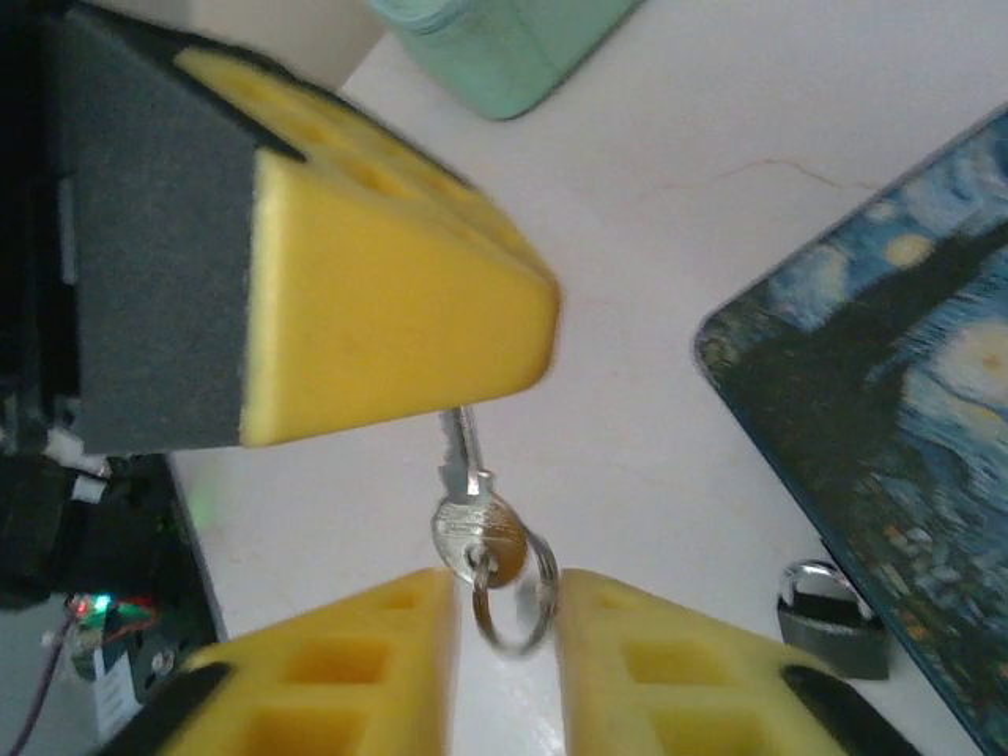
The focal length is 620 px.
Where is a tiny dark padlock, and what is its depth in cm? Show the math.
Location: (841, 630)
Opposite edges: (781, 586), (887, 653)
Size in the image = sqrt((887 - 781)^2 + (653 - 586)^2) = 125 px
Real size: about 3.8 cm
Distance from the camera = focal length * real size / size in the image = 620 * 3.8 / 125 = 18.8 cm
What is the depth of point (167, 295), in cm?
7.5
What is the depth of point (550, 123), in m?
0.397
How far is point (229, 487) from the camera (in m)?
0.437
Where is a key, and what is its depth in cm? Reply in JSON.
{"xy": [478, 526], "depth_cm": 9.0}
